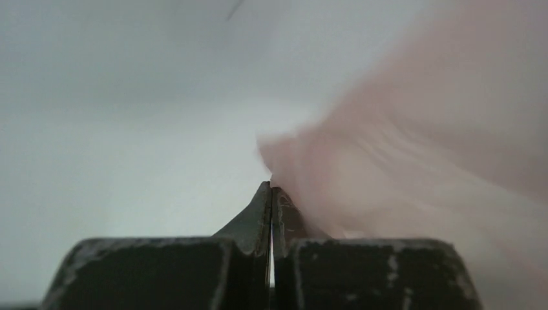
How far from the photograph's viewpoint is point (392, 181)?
220 millimetres

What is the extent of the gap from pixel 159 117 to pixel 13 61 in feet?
0.262

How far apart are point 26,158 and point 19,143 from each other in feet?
0.033

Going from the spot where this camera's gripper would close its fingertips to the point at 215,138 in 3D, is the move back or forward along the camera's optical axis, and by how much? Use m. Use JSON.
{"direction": "forward", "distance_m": 0.058}

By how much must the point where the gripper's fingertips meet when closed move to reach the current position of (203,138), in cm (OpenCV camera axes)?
(-5.1, -3.1, 5.5)

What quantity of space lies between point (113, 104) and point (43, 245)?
107 millimetres

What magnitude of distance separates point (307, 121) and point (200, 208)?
0.364 feet

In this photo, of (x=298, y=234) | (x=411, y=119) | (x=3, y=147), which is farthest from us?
(x=411, y=119)

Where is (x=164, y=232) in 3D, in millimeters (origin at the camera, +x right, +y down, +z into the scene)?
(-86, 59, 215)

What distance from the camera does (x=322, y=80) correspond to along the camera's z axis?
0.225m

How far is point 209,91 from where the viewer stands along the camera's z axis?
0.196 m

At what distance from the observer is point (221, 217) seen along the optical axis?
0.229 metres

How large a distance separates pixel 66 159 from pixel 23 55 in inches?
2.48

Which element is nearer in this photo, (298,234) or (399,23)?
(298,234)

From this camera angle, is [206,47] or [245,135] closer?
[206,47]

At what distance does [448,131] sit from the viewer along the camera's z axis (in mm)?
215

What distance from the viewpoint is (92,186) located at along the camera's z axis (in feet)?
0.612

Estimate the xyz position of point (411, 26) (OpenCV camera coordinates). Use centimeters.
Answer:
(11.6, -11.1, 23.5)

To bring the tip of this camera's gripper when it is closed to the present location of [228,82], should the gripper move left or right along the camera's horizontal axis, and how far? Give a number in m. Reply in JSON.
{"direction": "left", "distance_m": 0.032}

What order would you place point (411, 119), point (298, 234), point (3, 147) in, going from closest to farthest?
1. point (298, 234)
2. point (3, 147)
3. point (411, 119)

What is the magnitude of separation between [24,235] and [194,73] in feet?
0.504

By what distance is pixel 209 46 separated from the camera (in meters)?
0.188

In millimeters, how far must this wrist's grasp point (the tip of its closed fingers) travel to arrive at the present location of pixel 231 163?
77

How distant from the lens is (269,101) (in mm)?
214

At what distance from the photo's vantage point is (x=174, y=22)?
0.577 ft

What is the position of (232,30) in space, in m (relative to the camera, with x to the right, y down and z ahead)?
(-0.029, -0.087, 0.190)

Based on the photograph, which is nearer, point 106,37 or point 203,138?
point 106,37
